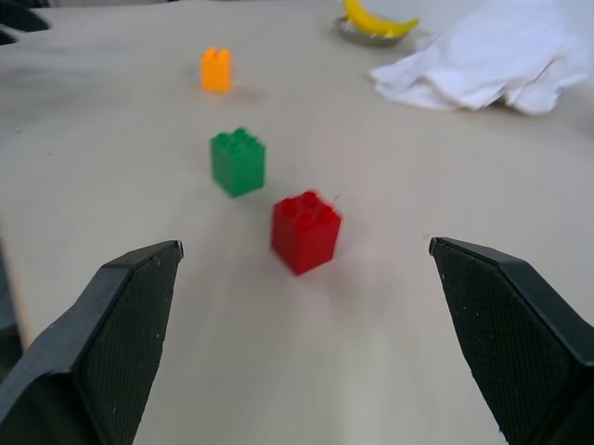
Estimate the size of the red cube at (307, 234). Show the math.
True size ≈ 4.7 cm
Endpoints: (289, 197), (322, 263)
Size in pixels = √((322 − 289)² + (263 − 197)²) = 74 px
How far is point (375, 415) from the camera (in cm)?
16.3
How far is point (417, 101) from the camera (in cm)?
46.9
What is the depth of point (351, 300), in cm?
21.8
